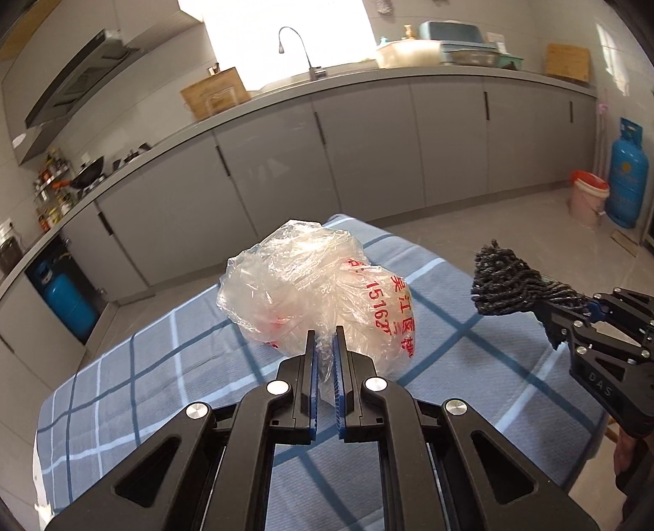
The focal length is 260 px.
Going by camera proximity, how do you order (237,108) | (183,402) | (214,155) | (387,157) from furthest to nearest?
(387,157) > (214,155) > (237,108) > (183,402)

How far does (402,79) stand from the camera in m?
0.866

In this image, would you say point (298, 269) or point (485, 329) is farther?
point (485, 329)

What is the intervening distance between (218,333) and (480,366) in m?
0.333

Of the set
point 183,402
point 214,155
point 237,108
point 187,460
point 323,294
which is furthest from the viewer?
point 214,155

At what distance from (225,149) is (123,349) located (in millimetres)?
908

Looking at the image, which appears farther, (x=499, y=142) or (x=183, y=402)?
(x=499, y=142)

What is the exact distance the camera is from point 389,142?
104.6 cm

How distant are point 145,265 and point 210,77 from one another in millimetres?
1150

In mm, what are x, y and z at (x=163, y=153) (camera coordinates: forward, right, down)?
(939, -736, -514)

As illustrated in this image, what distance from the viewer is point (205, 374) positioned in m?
0.288

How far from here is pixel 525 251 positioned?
3.126 feet

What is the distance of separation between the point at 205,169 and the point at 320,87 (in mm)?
610

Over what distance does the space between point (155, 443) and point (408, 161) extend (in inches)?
49.50

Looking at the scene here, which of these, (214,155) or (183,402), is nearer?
(183,402)

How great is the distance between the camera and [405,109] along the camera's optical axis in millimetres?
952

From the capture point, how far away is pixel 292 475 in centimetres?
18.1

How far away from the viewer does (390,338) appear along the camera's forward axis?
115 millimetres

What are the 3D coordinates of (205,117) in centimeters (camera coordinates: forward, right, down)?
(123.5, -70.6, -87.3)

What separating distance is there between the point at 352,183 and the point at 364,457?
111.5cm

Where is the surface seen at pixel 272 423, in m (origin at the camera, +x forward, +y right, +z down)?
(0.064, -0.015, 0.045)

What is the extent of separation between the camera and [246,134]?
960mm

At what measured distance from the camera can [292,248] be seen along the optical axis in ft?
0.412
